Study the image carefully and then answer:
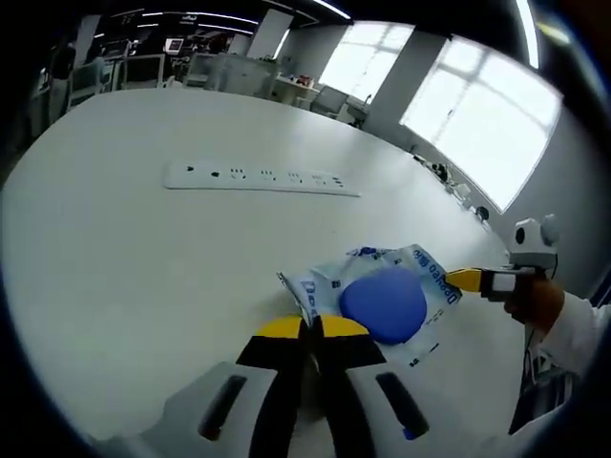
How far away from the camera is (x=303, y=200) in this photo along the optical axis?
0.251m

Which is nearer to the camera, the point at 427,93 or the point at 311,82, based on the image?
the point at 427,93

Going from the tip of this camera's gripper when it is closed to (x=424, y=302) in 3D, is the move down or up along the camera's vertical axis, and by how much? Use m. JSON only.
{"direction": "down", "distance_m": 0.032}

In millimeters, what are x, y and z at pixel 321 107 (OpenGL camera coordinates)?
(134, 1683, -2481)

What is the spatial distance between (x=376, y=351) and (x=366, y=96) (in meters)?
3.495

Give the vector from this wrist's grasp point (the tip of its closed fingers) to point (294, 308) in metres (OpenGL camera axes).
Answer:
(-0.011, -0.012, -0.020)

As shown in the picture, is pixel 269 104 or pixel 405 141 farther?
pixel 405 141

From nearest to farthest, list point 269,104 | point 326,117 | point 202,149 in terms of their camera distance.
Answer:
1. point 202,149
2. point 269,104
3. point 326,117

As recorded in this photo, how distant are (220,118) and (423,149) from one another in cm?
242.8

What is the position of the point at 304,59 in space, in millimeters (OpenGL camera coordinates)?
(-192, 4192, -3758)

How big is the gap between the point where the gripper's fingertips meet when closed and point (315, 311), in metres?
0.007

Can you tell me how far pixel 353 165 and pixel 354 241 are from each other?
10.24 inches

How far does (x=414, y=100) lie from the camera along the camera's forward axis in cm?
201.2

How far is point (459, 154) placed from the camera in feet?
5.623

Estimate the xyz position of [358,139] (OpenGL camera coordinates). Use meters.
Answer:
(0.178, 0.333, -0.705)

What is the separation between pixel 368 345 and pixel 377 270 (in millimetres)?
128

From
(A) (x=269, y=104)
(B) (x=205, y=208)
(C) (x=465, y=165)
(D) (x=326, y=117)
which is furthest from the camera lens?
(C) (x=465, y=165)

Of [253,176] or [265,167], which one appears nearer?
[253,176]

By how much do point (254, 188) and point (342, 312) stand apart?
16.6 cm

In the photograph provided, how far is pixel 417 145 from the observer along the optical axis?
2119mm

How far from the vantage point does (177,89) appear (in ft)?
1.467

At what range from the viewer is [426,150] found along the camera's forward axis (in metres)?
2.036

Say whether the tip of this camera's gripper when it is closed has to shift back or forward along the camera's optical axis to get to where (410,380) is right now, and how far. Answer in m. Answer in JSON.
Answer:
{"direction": "back", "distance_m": 0.076}

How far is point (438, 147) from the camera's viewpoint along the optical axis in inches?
75.50

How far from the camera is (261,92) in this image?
1.088m

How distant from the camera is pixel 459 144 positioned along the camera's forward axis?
1.691 m

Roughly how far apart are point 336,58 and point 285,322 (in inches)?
179.85
